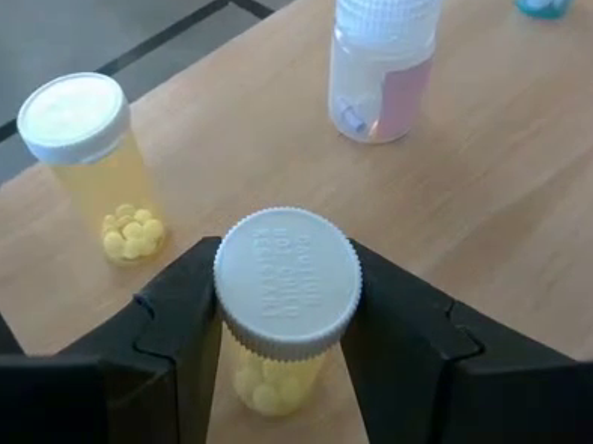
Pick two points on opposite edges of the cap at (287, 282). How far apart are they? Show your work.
True size ≈ 2.7 cm
Endpoints: (287, 208), (287, 360)
Size in the image = 360 − 208 = 152 px
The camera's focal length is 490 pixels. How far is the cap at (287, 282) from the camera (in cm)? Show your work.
Depth = focal length × true size / size in the image = 490 × 2.7 / 152 = 8.7 cm
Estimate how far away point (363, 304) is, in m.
0.084
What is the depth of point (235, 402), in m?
0.133
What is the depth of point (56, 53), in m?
1.894
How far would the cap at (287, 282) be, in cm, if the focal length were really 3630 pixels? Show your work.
Depth = focal length × true size / size in the image = 3630 × 2.7 / 152 = 64.5 cm
